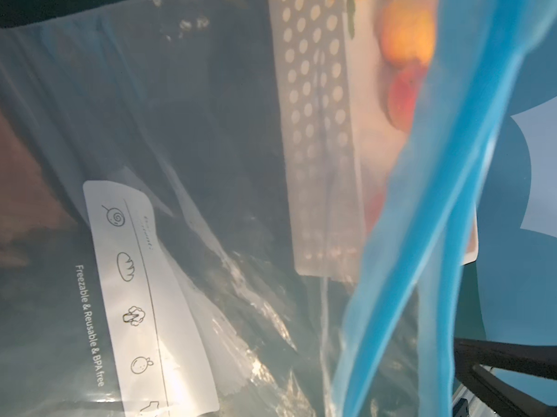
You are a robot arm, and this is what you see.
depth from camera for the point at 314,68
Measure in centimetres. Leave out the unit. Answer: 22.3
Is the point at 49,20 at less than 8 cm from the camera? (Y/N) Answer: N
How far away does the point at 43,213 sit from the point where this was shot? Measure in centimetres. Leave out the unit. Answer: 16.0
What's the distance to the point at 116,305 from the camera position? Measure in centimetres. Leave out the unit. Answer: 16.9
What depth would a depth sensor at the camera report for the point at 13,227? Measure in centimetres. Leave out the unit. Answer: 15.3
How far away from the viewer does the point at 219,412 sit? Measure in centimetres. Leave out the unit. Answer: 20.3
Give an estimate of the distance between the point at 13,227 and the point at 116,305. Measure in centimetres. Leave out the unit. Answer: 5.1
